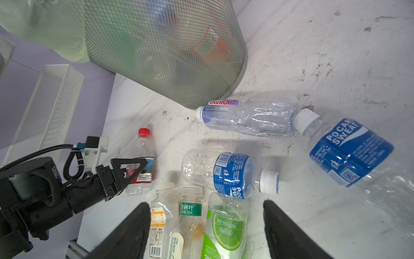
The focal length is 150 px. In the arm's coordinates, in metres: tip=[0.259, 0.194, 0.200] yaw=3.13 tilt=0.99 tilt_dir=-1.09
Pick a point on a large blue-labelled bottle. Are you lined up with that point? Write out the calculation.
Large blue-labelled bottle: at (347, 152)
Going straight down, the gripper lands at: (262, 195)
Gap right in the picture ~ 0.098 m
Gap up in the picture ~ 0.042 m
Picture right, in the arm's axes = (cos(yaw), sin(yaw)) = (cos(3.13), sin(3.13)) = (-1.000, 0.012)
Picture up, in the arm's axes = (-sin(yaw), cos(yaw)) = (-0.012, -1.000)
Move = gap right * picture right + gap up * picture up = 0.098 * (-1.000, 0.012) + 0.042 * (-0.012, -1.000) = (-0.099, -0.041) m
New position = tip + move = (0.259, 0.194) + (-0.099, -0.041) = (0.160, 0.153) m
Distance to move = sqrt((-0.099)**2 + (-0.041)**2) = 0.107 m
Lined up (within 0.02 m)? 0.107 >= 0.02, so no
